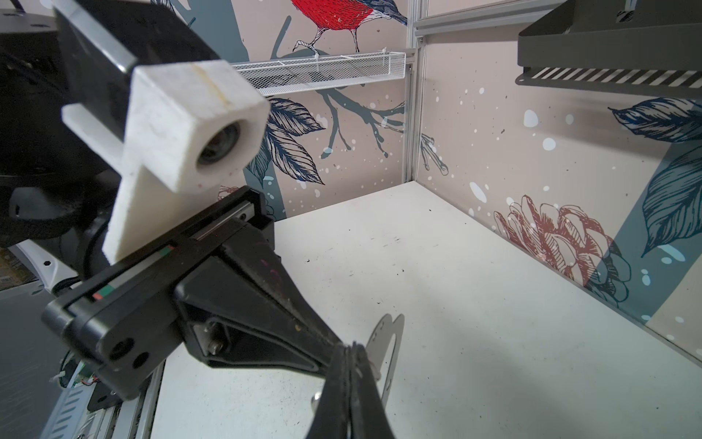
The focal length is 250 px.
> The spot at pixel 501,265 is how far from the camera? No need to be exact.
about 51 cm
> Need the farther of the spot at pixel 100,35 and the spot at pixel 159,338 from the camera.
the spot at pixel 159,338
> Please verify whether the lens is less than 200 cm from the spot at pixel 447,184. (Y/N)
Y
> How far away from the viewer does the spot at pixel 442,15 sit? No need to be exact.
about 59 cm
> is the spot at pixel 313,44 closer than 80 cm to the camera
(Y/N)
Y
